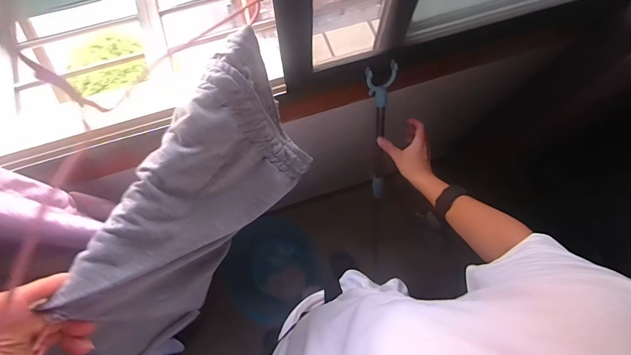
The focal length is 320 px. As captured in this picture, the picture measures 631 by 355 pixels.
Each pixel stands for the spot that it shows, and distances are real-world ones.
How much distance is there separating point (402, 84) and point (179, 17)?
708 millimetres

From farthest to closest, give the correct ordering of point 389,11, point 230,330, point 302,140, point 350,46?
1. point 302,140
2. point 230,330
3. point 350,46
4. point 389,11

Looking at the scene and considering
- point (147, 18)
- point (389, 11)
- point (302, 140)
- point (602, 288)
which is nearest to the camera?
point (602, 288)

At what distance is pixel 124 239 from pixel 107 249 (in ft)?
0.043

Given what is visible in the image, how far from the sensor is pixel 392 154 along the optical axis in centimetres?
65.5

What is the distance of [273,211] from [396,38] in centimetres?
111.0

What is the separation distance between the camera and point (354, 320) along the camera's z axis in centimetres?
37.5

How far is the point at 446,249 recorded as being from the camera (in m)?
0.572

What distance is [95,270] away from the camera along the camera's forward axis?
0.803 feet

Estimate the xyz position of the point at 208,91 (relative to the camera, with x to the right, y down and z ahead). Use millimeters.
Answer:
(-98, -79, 294)

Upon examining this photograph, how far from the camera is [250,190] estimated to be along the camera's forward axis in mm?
371

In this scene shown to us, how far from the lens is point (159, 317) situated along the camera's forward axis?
36.1 cm

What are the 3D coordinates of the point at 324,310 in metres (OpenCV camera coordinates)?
(0.013, 0.198, 0.481)

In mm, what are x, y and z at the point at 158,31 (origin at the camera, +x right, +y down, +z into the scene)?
(-392, -365, 806)

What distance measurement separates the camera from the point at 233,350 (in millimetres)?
1213

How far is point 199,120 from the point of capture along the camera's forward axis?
28.6 cm

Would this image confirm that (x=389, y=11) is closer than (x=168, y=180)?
No

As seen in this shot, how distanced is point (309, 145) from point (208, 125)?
43.93 inches

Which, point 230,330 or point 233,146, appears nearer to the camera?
point 233,146

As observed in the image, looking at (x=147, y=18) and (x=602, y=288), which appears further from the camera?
(x=147, y=18)

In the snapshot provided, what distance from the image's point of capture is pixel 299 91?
59.5 cm

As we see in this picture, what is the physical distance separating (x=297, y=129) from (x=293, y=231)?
0.484 m

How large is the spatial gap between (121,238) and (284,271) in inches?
50.50
